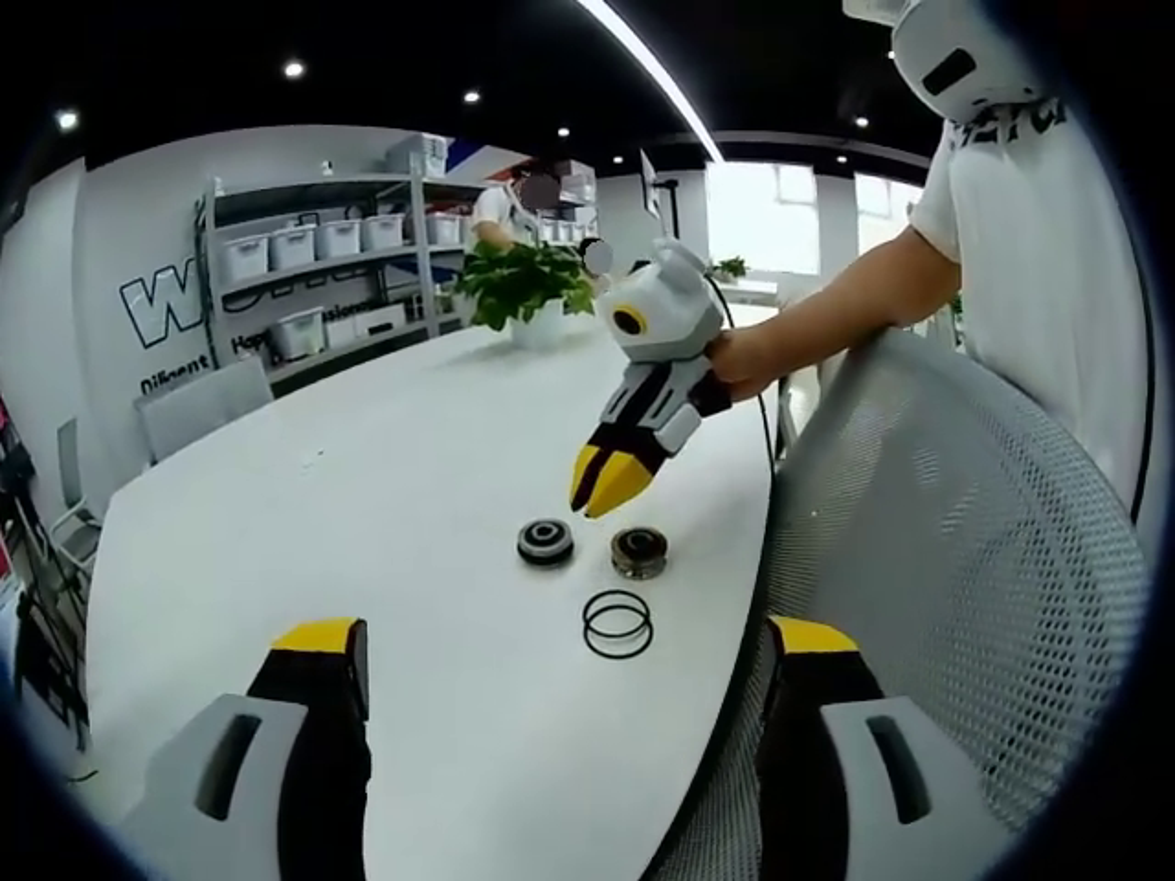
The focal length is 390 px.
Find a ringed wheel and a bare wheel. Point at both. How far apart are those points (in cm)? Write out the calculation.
Ringed wheel: at (544, 540), depth ~ 28.9 cm
Bare wheel: at (637, 553), depth ~ 26.9 cm
Gap in the image plane ~ 6.9 cm
Depth gap = 28.9 - 26.9 = 2.0 cm
Straight-line distance = sqrt(gap in the image plane**2 + depth gap**2) = sqrt(6.9**2 + 2.0**2) = 7.2 cm
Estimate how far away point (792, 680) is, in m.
0.07
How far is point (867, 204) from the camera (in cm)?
327.8
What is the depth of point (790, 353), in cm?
29.2
